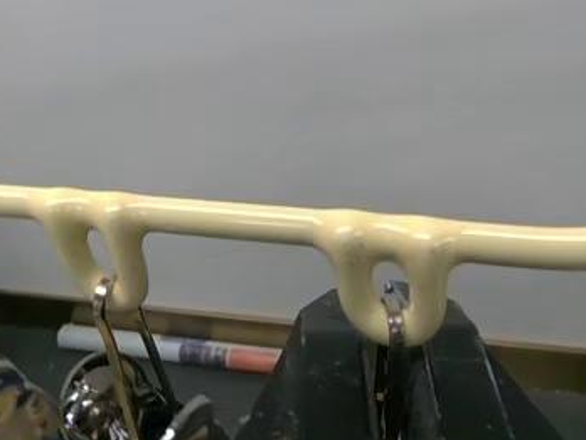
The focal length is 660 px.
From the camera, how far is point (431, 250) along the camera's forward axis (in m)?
0.071

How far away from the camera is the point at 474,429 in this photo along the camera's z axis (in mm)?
64

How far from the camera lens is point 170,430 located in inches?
3.92

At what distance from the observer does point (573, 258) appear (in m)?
0.068

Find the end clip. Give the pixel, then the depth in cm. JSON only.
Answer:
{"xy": [394, 316], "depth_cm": 7.9}

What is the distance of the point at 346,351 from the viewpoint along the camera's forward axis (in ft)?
0.248

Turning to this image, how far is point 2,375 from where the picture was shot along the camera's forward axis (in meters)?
0.123

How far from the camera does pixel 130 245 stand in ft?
0.293
